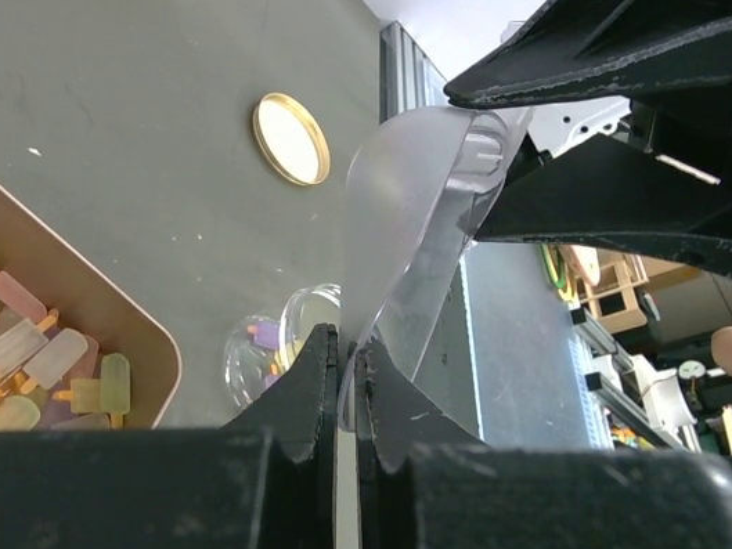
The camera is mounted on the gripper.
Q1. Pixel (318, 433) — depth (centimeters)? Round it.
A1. Approximately 8 cm.

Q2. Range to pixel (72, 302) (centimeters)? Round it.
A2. I'd say 24 cm.

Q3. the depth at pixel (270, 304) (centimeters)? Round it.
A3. Depth: 38 cm.

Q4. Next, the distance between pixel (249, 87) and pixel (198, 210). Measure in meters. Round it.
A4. Looks like 0.15 m.

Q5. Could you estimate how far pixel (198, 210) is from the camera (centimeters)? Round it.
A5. Maybe 36 cm.

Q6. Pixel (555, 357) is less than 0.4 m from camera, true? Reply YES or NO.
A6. NO

